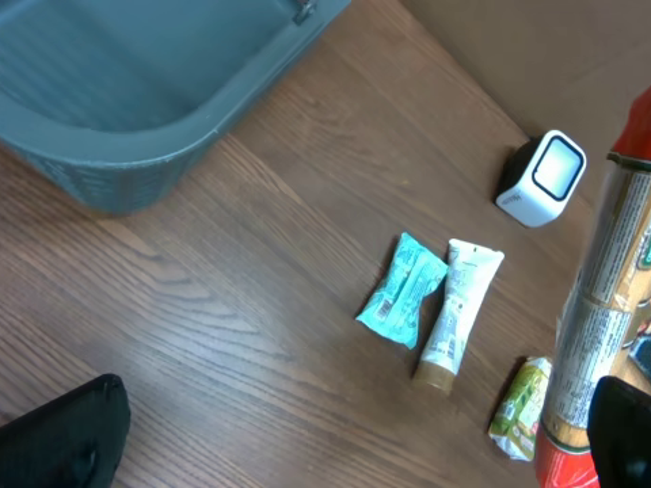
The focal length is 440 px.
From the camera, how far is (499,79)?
2.252 ft

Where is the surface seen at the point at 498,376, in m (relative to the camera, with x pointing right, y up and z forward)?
(0.242, -0.185, 0.598)

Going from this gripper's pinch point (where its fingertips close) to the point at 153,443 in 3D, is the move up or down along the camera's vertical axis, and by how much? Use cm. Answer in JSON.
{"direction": "down", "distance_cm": 15.8}

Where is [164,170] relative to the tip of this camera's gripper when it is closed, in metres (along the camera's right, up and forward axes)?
(-0.128, 0.091, 0.252)

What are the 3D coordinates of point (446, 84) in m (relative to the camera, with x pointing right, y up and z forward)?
(0.190, 0.248, 0.674)

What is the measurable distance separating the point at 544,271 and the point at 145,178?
594mm

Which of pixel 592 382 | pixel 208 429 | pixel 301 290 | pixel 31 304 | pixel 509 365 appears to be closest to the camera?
pixel 592 382

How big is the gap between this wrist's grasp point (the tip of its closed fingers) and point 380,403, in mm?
460

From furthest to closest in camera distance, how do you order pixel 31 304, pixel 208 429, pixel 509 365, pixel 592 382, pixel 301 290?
pixel 509 365 > pixel 301 290 > pixel 208 429 > pixel 31 304 > pixel 592 382

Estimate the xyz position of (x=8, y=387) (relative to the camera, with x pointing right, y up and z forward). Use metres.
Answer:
(-0.276, -0.125, 0.400)

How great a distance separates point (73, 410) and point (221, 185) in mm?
441

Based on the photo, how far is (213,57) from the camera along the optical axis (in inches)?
21.00

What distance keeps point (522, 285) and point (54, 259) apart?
0.601m

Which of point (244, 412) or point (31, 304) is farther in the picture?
point (244, 412)

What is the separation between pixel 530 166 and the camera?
0.616 m

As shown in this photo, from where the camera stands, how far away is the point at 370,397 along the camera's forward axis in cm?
52.0

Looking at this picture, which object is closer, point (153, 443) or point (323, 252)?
point (153, 443)

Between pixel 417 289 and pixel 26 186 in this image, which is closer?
pixel 26 186

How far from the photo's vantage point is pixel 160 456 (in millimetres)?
431

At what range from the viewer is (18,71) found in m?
0.451

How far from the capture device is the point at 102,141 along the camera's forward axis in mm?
276

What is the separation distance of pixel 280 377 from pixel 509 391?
31.3cm

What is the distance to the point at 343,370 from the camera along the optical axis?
515 mm

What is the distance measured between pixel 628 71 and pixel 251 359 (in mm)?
613

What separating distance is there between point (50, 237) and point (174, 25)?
0.279m

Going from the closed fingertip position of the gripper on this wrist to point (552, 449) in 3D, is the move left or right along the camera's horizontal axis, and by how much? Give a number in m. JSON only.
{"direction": "right", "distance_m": 0.138}

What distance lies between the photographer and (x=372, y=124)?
604 millimetres
